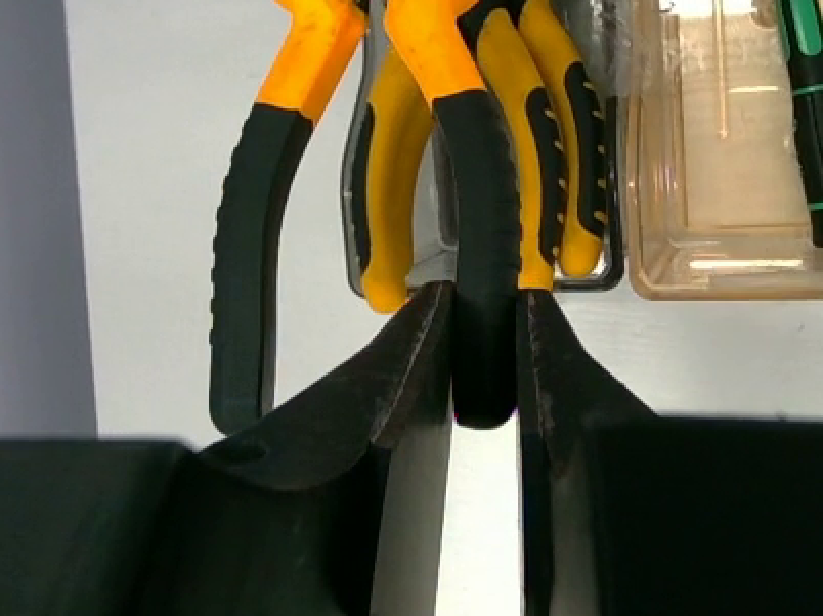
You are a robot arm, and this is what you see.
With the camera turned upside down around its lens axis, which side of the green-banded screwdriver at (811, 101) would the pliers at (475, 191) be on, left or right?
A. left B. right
B
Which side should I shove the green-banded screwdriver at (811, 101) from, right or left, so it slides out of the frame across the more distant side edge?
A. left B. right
B
